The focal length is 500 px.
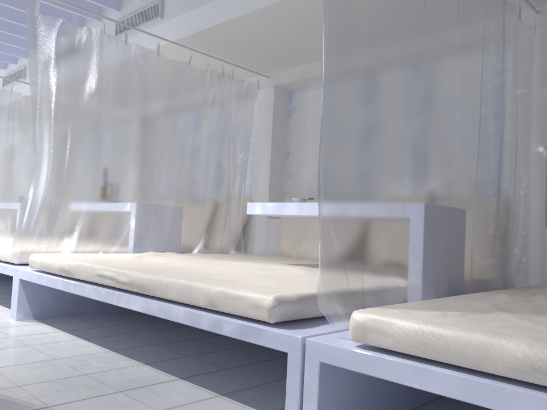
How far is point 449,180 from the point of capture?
6.90ft

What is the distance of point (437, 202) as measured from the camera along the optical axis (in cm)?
206

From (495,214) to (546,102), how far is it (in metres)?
0.93

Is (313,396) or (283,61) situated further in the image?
(283,61)

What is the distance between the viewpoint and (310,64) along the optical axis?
4189 millimetres

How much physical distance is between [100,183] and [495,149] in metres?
2.40

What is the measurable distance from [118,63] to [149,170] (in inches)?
29.9

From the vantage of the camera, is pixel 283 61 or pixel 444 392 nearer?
pixel 444 392

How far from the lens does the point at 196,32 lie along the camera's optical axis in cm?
364

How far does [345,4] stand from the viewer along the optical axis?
1559 mm

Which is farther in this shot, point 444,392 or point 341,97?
point 341,97

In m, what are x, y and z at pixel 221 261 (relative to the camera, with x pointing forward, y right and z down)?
(2.97, -0.31, 0.33)

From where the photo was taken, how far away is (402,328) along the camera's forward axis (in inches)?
49.2

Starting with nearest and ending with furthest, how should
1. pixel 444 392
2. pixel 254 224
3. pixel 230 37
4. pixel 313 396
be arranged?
1. pixel 444 392
2. pixel 313 396
3. pixel 230 37
4. pixel 254 224

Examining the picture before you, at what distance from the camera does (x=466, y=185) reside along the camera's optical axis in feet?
7.60

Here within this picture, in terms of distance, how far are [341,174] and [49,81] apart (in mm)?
2274

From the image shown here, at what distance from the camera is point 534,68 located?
2.99 meters

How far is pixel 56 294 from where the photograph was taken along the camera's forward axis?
3.08 m

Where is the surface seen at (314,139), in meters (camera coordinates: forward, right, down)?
(4.36, 0.35, -0.57)

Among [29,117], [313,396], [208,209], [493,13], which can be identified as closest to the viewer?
[313,396]

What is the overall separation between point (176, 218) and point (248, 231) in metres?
0.92

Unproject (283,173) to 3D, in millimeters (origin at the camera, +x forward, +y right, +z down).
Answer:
(4549, 87, -282)

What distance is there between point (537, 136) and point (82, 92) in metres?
2.81
